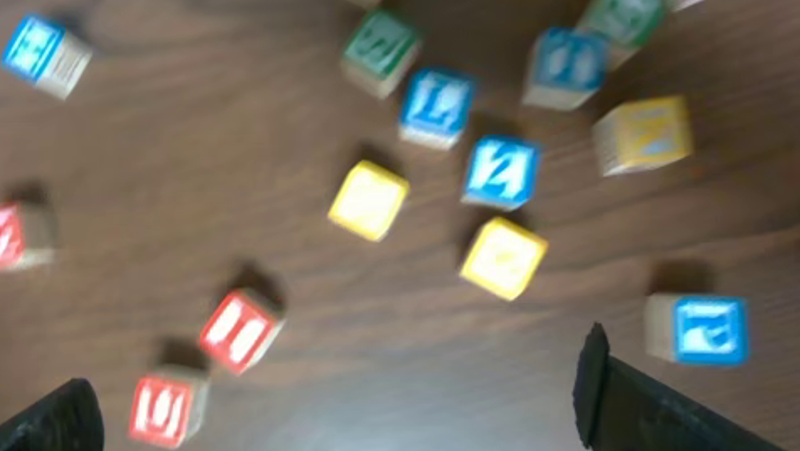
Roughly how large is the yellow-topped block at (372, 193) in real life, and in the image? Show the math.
Physical size ≈ 3.5 cm
Edges: (353, 232), (384, 170)
Apparent size = √((384 − 353)² + (232 − 170)²) = 69 px
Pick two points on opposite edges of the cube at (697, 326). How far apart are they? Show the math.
Physical size ≈ 3.2 cm
Edges: (697, 295), (697, 364)
Apparent size = 364 − 295 = 69 px
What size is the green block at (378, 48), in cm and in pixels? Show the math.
Physical size ≈ 3.1 cm
Edges: (365, 68), (398, 19)
Apparent size = √((398 − 365)² + (68 − 19)²) = 59 px
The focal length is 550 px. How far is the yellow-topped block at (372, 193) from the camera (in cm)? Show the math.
Depth = focal length × physical size ÷ apparent size = 550 × 3.5 ÷ 69 = 27.9 cm
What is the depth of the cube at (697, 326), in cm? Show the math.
Depth = focal length × physical size ÷ apparent size = 550 × 3.2 ÷ 69 = 25.5 cm
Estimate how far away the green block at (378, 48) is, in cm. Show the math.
Depth = focal length × physical size ÷ apparent size = 550 × 3.1 ÷ 59 = 28.9 cm
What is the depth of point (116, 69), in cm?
33.8
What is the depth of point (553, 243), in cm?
29.6
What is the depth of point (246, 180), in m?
0.321
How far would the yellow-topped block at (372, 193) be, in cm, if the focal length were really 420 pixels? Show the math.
Depth = focal length × physical size ÷ apparent size = 420 × 3.5 ÷ 69 = 21.3 cm
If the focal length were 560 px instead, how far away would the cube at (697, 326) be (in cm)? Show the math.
Depth = focal length × physical size ÷ apparent size = 560 × 3.2 ÷ 69 = 26.0 cm
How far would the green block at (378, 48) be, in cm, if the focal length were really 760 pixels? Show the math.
Depth = focal length × physical size ÷ apparent size = 760 × 3.1 ÷ 59 = 39.9 cm
